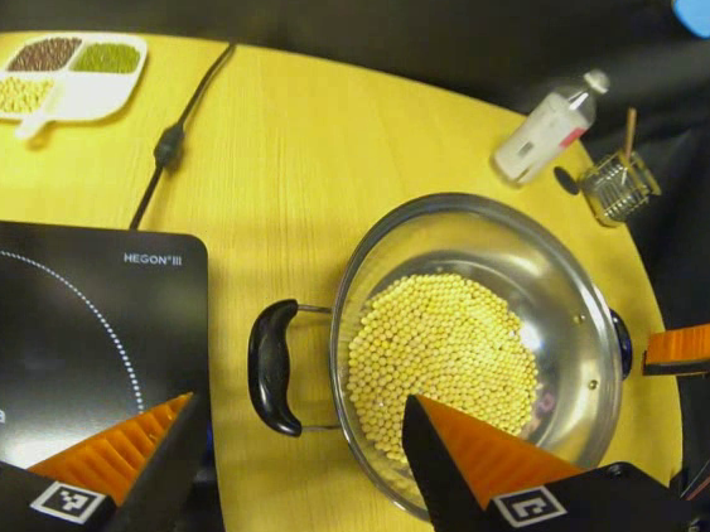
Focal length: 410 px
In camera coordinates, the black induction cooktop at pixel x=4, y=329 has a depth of 15 centimeters.
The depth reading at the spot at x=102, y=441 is 10 centimeters.
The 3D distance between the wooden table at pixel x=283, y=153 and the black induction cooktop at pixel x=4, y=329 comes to 28 centimeters.
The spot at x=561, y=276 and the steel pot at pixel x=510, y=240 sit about 6 centimeters from each other.
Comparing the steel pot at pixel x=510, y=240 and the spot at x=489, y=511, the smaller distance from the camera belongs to the spot at x=489, y=511.
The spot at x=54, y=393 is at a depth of 15 centimeters.
